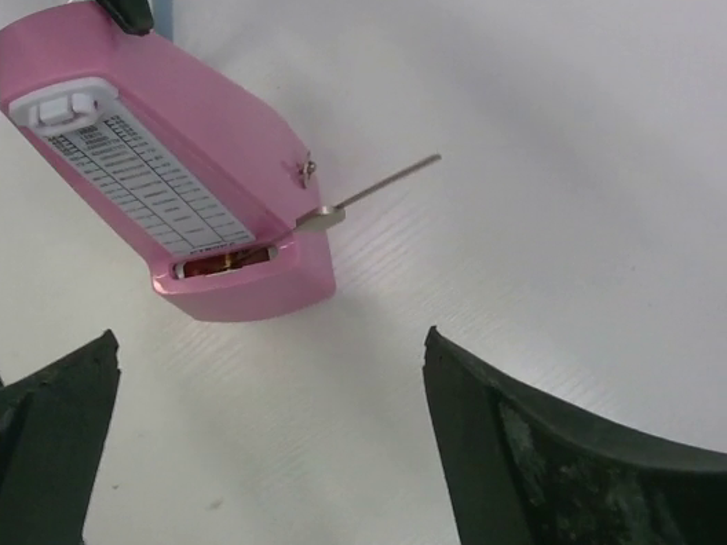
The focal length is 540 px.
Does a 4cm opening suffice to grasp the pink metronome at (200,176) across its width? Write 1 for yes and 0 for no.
0

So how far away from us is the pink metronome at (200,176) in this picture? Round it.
Depth: 21cm.

